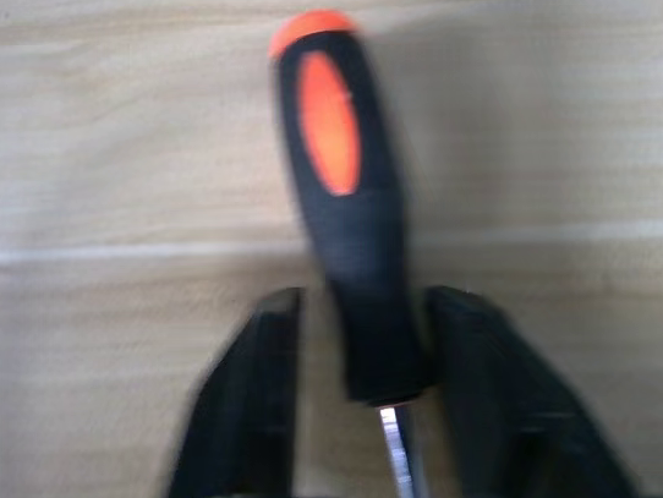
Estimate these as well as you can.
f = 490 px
the orange-and-black screwdriver seen at (x=351, y=212) camera depth: 102 mm
the spot at (x=32, y=408) camera depth: 119 mm
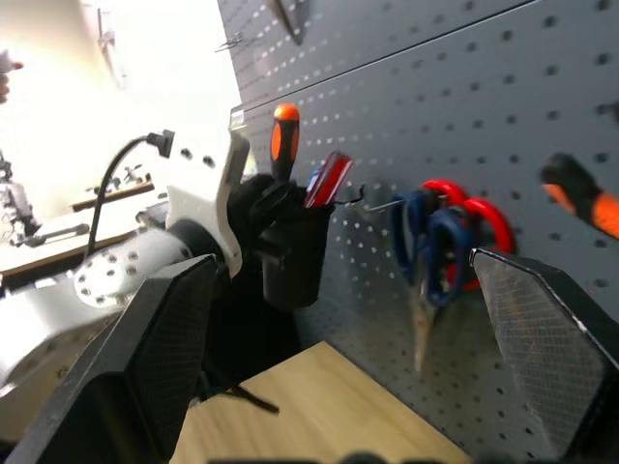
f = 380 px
the spot at (x=418, y=306) camera depth: 372 mm
the spot at (x=481, y=149) camera depth: 252 mm
